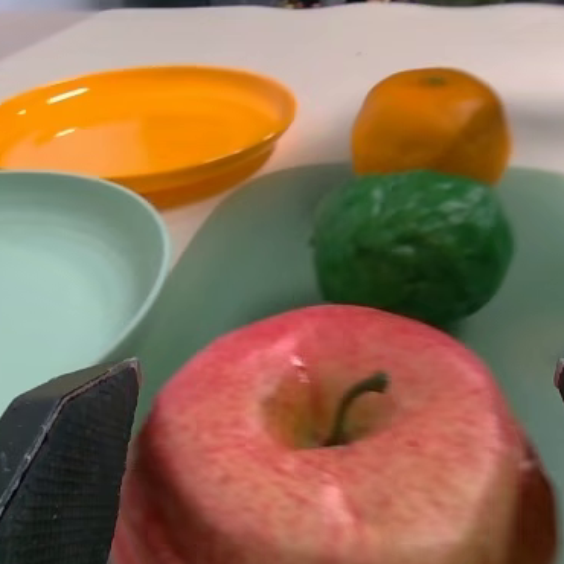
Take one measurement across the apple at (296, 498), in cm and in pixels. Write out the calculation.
Actual size: about 6.8 cm
Edges: (122, 498), (554, 498)
Size in the image = 554 - 122 = 432 px
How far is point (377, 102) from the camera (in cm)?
26.3
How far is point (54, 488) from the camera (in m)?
0.07
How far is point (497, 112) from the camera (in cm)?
26.1
